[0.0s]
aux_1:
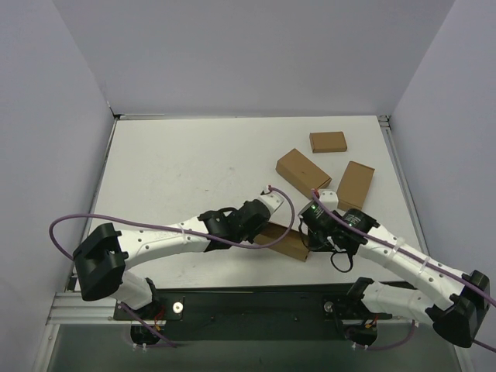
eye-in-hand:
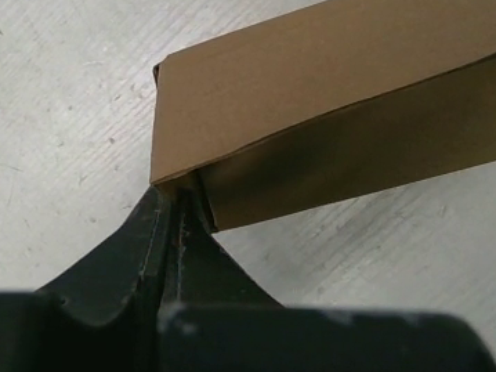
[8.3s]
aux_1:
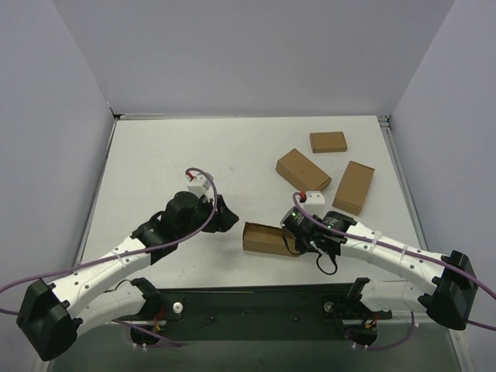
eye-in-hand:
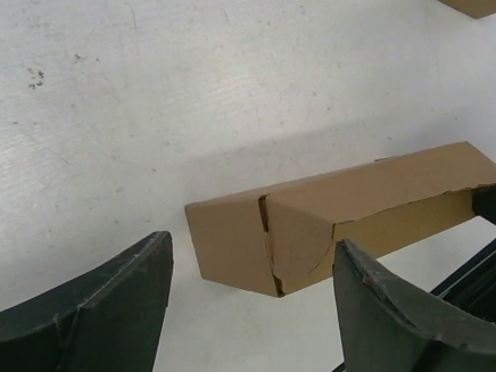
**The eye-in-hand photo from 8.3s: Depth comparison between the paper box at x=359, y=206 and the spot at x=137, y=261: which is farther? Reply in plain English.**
Comparing the spot at x=137, y=261 and the paper box at x=359, y=206, the more distant object is the paper box at x=359, y=206.

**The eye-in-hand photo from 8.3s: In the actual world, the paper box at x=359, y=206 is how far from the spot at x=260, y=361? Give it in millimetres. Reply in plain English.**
The segment joining the paper box at x=359, y=206 and the spot at x=260, y=361 has a length of 164 mm.

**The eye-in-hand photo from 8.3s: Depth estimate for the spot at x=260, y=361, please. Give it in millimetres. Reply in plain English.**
Seen from the camera, the spot at x=260, y=361 lies at a depth of 312 mm.

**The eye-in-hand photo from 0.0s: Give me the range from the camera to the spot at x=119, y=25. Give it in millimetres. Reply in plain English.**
The range from the camera to the spot at x=119, y=25 is 234 mm.

